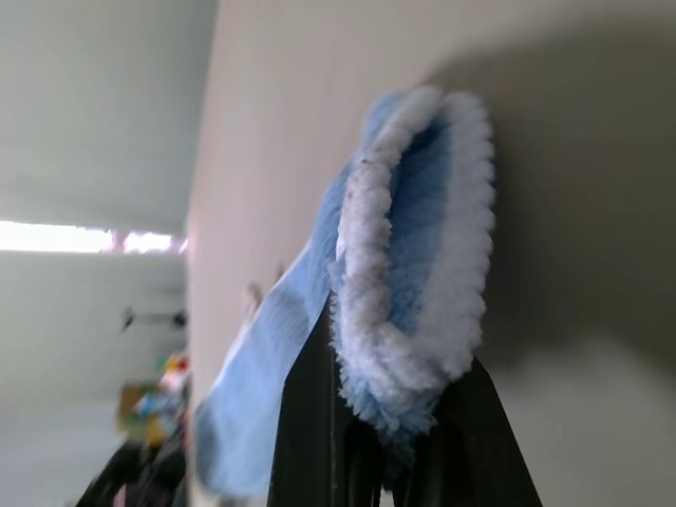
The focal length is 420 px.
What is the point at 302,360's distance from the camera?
2.53 inches

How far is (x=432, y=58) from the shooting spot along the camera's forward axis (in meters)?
0.118

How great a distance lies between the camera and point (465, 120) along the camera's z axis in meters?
0.084

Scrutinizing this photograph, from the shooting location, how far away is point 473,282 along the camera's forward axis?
65 millimetres

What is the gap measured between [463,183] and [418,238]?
0.045ft

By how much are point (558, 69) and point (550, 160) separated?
0.059ft

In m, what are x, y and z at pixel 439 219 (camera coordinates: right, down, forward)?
(0.019, -0.005, 0.073)

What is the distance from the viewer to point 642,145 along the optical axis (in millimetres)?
67

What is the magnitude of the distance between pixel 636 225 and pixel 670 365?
0.023 metres

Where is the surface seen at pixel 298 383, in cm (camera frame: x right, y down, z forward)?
(-0.5, 2.0, 6.1)

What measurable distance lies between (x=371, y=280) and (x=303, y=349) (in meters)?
0.016

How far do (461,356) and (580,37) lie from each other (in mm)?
64

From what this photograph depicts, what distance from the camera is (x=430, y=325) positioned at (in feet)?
0.205

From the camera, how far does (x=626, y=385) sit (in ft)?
0.229

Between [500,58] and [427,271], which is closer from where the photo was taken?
[427,271]

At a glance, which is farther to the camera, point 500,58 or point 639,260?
point 500,58

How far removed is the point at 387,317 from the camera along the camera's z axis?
61mm

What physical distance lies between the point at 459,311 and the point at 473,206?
20 mm

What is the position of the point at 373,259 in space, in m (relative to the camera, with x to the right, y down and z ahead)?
(0.006, 0.001, 0.062)

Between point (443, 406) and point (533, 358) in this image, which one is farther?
point (533, 358)

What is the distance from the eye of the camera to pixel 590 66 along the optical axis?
0.249 feet
